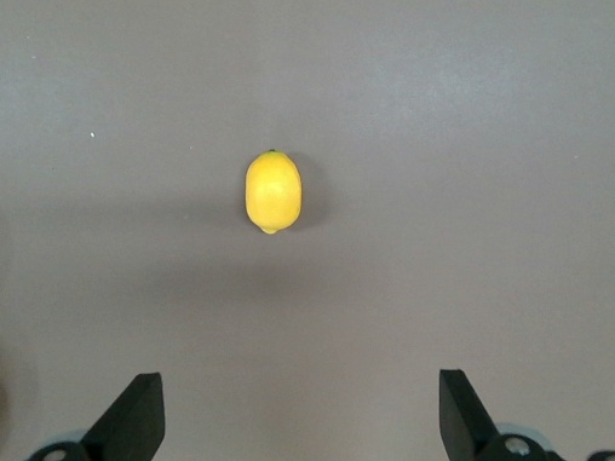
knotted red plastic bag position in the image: Not in frame
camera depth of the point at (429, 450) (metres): 0.601
